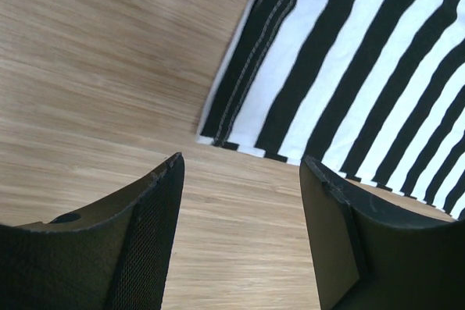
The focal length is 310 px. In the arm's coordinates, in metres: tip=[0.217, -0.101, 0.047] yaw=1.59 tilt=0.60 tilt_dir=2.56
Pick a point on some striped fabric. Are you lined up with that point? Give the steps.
Striped fabric: pixel (360, 67)
Where the gripper would land if lowered vertically: (221, 132)
Error right in the picture ≈ 0.093 m
Error up in the picture ≈ 0.032 m
Picture right, in the arm's axes = (cos(yaw), sin(yaw)) = (cos(1.59), sin(1.59)) = (-0.019, 1.000)
Picture up, in the arm's axes = (-sin(yaw), cos(yaw)) = (-1.000, -0.019)
Move = error right × picture right + error up × picture up = 0.093 × (-0.019, 1.000) + 0.032 × (-1.000, -0.019) = (-0.034, 0.092) m
Goal = tip + move = (0.217, -0.101) + (-0.034, 0.092) = (0.183, -0.009) m
Length of the move = √((-0.034)² + 0.092²) = 0.098 m
Lined up (within 0.02 m)? 0.098 ≥ 0.02, so no
